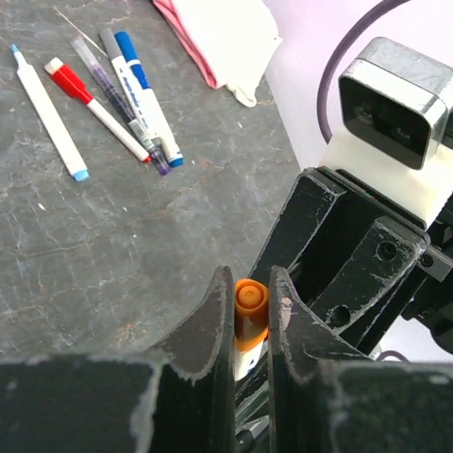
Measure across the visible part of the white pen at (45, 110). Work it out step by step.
Physical size ~ 11.4 cm
Edges: (11, 45), (83, 180)
Size in the image = sqrt((83 - 11)**2 + (180 - 45)**2) = 153 px
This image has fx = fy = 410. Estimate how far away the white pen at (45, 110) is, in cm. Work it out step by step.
Depth = focal length * physical size / size in the image = 410 * 11.4 / 153 = 30.5 cm
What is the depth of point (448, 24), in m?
0.59
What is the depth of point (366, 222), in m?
0.18
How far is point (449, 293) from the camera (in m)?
0.24
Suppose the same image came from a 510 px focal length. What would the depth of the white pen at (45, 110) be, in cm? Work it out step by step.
Depth = focal length * physical size / size in the image = 510 * 11.4 / 153 = 38.0 cm
